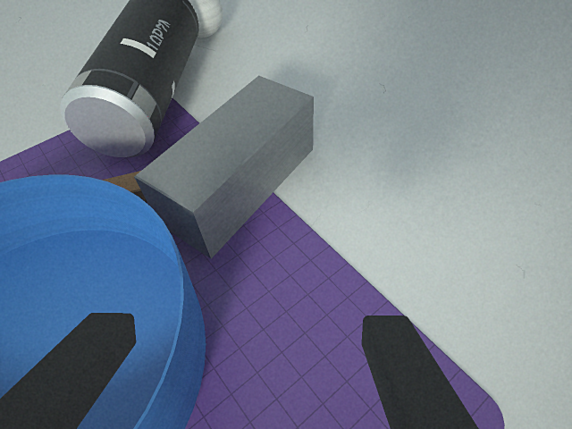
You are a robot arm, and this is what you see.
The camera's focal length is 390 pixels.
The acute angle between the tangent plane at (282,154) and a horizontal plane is 90 degrees.
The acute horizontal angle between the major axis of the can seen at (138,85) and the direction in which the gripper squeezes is 86 degrees.
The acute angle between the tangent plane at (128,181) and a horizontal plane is 0 degrees.
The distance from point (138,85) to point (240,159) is 8.6 cm.
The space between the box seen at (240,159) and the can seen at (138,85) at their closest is 3.7 cm.
